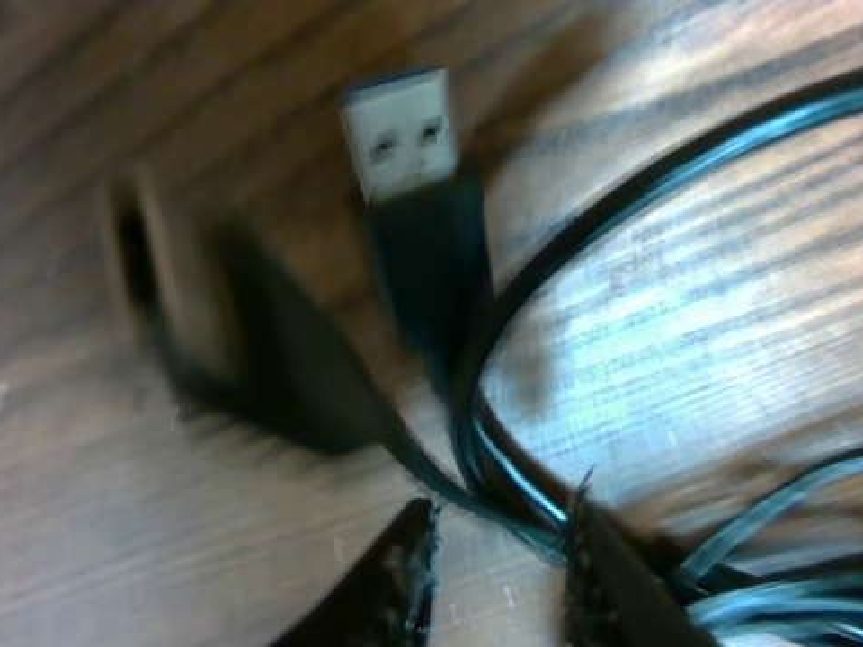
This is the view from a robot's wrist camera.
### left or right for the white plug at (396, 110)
It's left for the white plug at (396, 110).

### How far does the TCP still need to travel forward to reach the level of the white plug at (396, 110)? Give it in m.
The white plug at (396, 110): 0.009 m.

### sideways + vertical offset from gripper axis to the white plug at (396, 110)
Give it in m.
Shift 0.014 m to the left and 0.064 m up.

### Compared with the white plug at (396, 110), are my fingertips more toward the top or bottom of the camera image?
The fingertips are nearer the bottom of the camera image than the white plug at (396, 110).

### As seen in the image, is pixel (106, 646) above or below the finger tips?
In the image, pixel (106, 646) is below the finger tips.

